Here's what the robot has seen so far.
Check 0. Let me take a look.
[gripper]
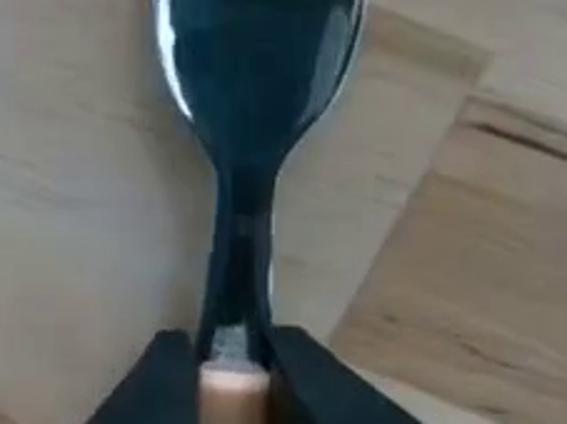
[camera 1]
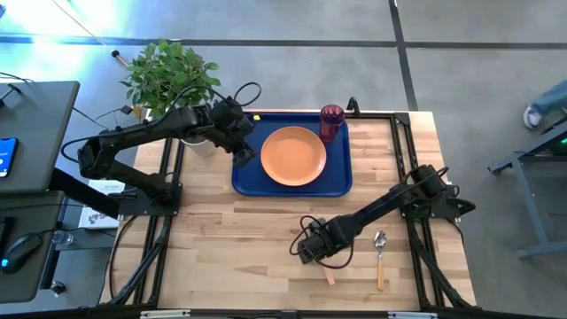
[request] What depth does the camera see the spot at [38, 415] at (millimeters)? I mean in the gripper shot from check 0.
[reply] 104 mm from the camera.
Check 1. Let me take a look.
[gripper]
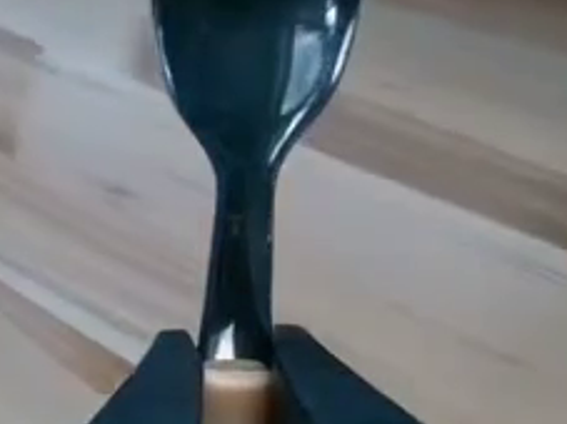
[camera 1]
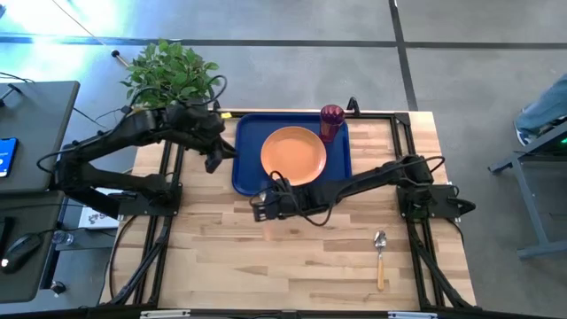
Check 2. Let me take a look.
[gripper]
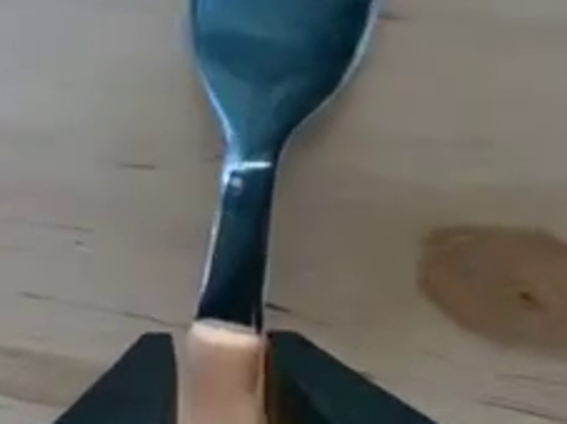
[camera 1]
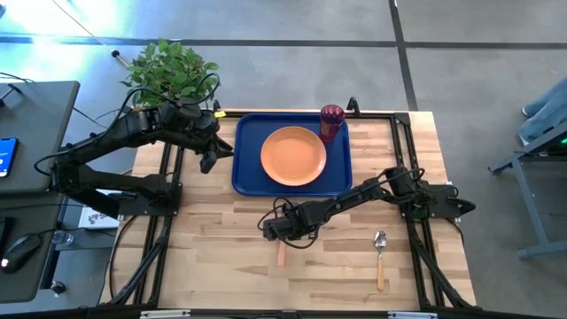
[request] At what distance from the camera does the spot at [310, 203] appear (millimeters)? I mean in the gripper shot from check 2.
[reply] Its depth is about 114 mm.
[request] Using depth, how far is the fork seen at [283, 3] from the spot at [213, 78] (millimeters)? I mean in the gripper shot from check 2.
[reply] Approximately 13 mm.
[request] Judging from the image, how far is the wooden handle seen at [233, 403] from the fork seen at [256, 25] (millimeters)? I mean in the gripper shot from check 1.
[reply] Close to 43 mm.
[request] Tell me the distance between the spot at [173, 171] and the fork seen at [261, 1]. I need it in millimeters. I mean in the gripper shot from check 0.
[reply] They're about 22 mm apart.
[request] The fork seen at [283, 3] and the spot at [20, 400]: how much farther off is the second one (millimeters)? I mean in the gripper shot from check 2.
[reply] I'd say 29 mm.
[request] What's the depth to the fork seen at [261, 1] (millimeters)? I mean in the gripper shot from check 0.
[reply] Its depth is about 80 mm.
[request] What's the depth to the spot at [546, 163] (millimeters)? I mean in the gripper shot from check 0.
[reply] I'd say 91 mm.
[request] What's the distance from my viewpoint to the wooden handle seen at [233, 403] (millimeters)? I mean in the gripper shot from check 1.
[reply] Around 93 mm.
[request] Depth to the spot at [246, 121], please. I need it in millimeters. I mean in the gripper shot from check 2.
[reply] 109 mm from the camera.
